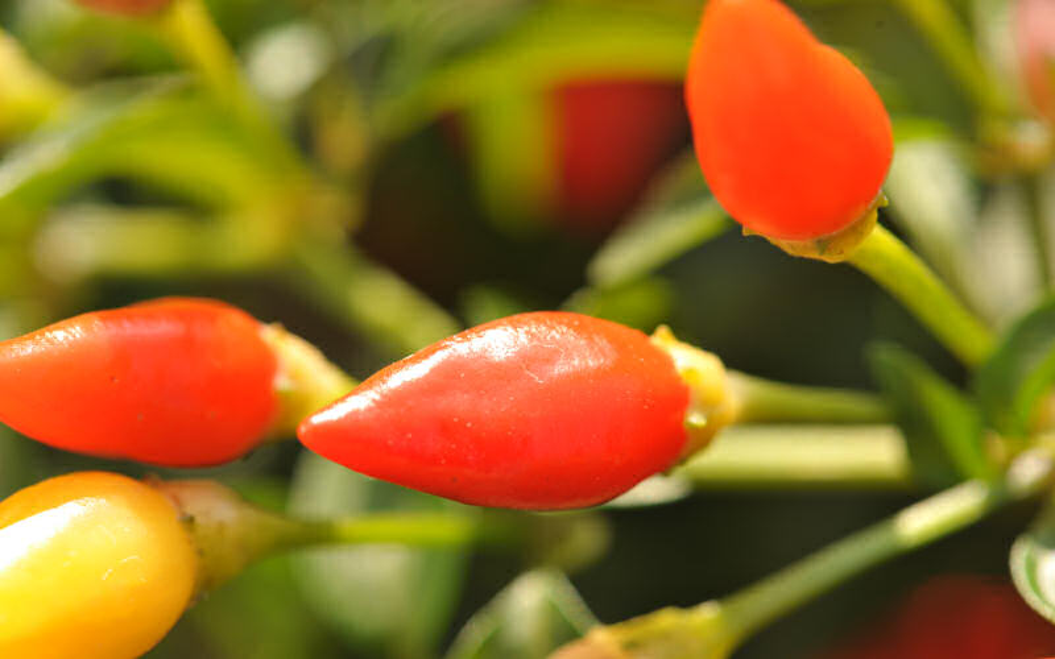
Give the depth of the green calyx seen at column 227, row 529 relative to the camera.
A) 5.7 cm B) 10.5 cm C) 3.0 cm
B
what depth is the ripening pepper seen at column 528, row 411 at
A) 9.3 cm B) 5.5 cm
A
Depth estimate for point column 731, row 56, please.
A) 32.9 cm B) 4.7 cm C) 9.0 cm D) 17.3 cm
C
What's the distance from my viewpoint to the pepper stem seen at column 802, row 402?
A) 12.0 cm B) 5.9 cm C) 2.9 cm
A
